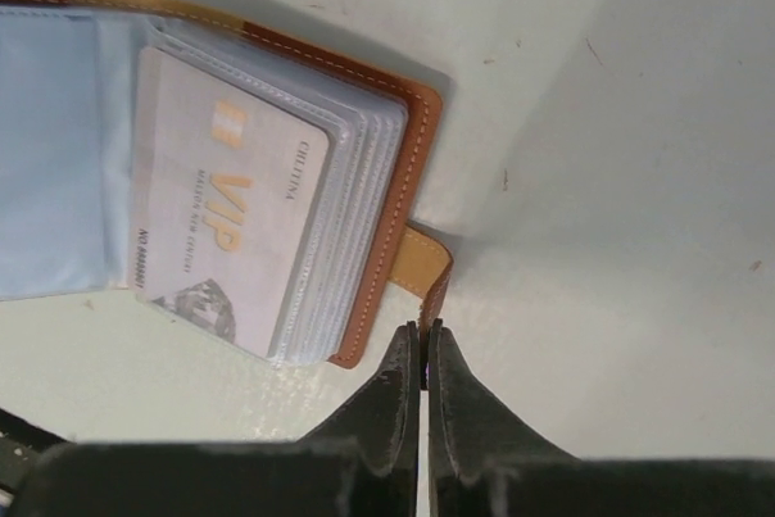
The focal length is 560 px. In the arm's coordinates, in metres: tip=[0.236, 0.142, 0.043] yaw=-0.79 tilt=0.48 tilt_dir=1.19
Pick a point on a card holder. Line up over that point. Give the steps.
Card holder: pixel (12, 122)
Spot straight below the gripper: (444, 284)
Offset right in the image: about -0.109 m
Offset up in the image: about 0.053 m
Image right, in the arm's axes = (cos(yaw), sin(yaw)) = (cos(-0.79), sin(-0.79)) = (0.704, -0.710)
Image up, in the arm's axes = (-sin(yaw), cos(yaw)) = (0.710, 0.704)
Move = offset right * image right + offset up * image up = -0.109 * (0.704, -0.710) + 0.053 * (0.710, 0.704) = (-0.039, 0.115) m
Target = tip + move = (0.236, 0.142) + (-0.039, 0.115) = (0.197, 0.257) m
Length of the move = sqrt((-0.039)^2 + 0.115^2) = 0.121 m
Lined up already (within 0.02 m)? 0.121 >= 0.02, so no
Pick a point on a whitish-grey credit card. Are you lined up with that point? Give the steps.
Whitish-grey credit card: pixel (231, 157)
Spot straight below the gripper: (444, 284)
Offset right in the image: about -0.055 m
Offset up in the image: about 0.044 m
Image right, in the arm's axes = (cos(yaw), sin(yaw)) = (cos(-0.79), sin(-0.79)) = (0.704, -0.710)
Image up, in the arm's axes = (-sin(yaw), cos(yaw)) = (0.710, 0.704)
Move = offset right * image right + offset up * image up = -0.055 * (0.704, -0.710) + 0.044 * (0.710, 0.704) = (-0.007, 0.070) m
Target = tip + move = (0.236, 0.142) + (-0.007, 0.070) = (0.229, 0.212) m
Length of the move = sqrt((-0.007)^2 + 0.070^2) = 0.070 m
Lined up (within 0.02 m)? 0.070 >= 0.02, so no
